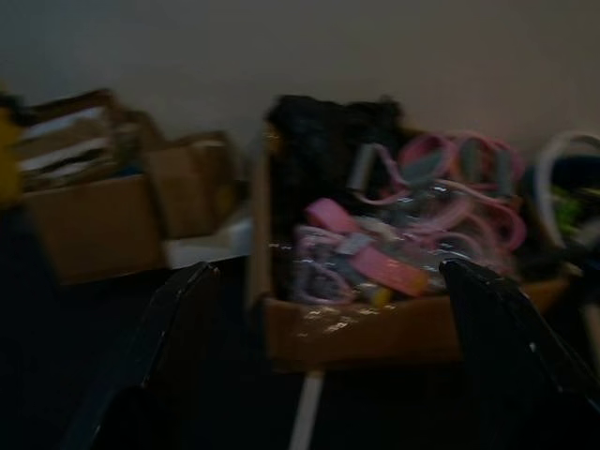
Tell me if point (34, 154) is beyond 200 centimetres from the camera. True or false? False
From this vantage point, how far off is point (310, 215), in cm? 68.1
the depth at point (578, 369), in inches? 2.5
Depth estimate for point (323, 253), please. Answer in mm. 615
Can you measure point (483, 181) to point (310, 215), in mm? 338
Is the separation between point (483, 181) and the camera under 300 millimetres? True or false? False
